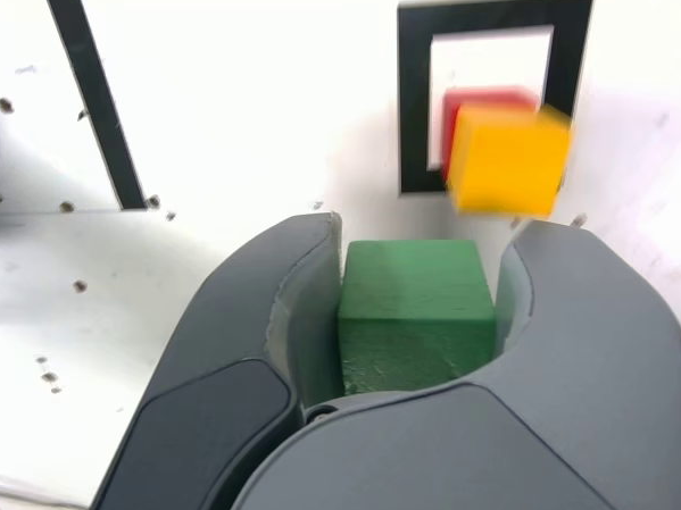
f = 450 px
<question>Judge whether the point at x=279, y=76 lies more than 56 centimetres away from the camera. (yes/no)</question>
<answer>No</answer>
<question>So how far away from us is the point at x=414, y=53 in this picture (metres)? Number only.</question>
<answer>0.240</answer>
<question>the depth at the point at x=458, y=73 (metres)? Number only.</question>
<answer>0.243</answer>
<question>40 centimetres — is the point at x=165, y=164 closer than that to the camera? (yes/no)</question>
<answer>Yes</answer>
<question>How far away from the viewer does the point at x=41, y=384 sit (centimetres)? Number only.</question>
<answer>39.7</answer>
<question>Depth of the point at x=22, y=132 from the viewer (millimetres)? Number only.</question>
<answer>281</answer>
